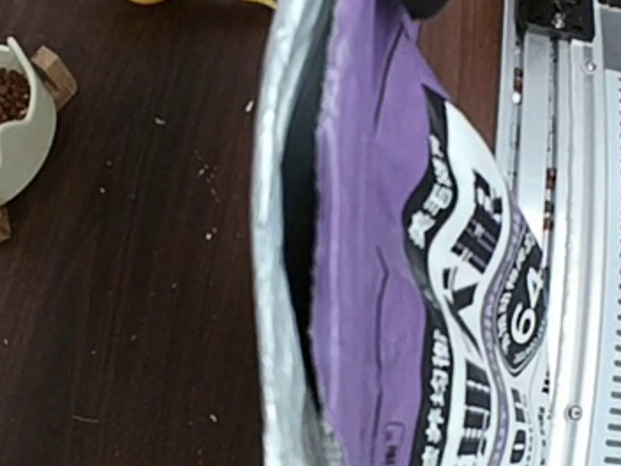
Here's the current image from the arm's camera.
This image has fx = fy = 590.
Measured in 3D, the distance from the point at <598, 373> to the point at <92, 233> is 36.4 cm.
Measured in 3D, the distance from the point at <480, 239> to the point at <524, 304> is 5.4 cm.
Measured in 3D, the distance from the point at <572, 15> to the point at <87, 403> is 48.1 cm.
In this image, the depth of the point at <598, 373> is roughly 35.9 cm.
